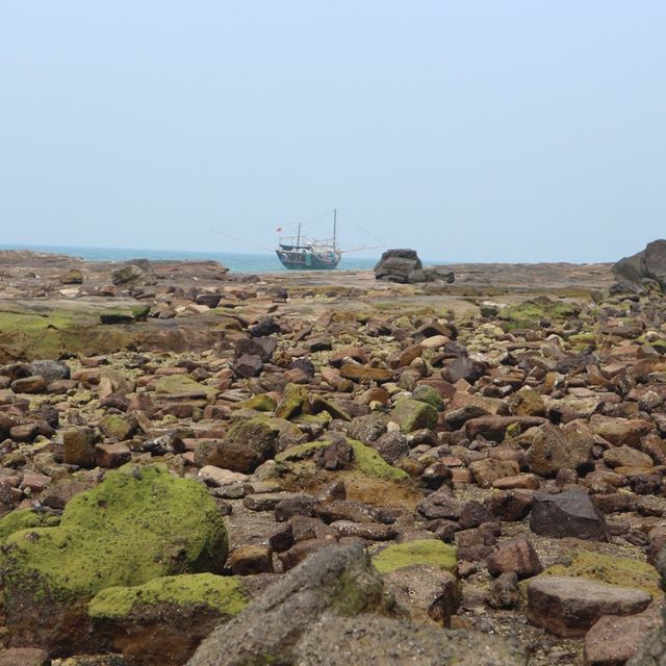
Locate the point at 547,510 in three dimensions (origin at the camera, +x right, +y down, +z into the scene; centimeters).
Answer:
(127, 105, 546)

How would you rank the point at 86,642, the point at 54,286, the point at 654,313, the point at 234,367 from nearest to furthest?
the point at 86,642, the point at 234,367, the point at 654,313, the point at 54,286

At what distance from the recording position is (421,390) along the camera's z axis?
357 inches

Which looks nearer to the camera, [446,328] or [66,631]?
[66,631]

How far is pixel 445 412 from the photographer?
8.72m

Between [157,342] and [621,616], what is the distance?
10.5m

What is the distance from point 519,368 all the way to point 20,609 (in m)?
8.59

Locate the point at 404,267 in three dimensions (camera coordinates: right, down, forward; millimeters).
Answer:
(2579, -2353, 33469)

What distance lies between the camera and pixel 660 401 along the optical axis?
888 cm

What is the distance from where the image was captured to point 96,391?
10.4 metres

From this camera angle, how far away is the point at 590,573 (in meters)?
4.40

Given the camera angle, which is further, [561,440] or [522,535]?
[561,440]

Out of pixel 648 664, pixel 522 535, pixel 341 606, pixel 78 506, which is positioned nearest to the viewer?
pixel 648 664

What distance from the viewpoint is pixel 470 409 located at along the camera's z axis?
335 inches

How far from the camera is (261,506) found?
6.07 metres

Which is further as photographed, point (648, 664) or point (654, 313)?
point (654, 313)

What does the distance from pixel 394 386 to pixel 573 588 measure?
6401 millimetres

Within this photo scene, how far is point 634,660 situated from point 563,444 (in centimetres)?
466

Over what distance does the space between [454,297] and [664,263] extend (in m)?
9.69

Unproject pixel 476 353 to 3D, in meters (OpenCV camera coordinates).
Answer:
(1.98, 0.28, 12.80)

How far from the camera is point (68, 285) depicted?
25781 mm

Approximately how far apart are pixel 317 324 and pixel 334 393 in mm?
5856

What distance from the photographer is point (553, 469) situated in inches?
272
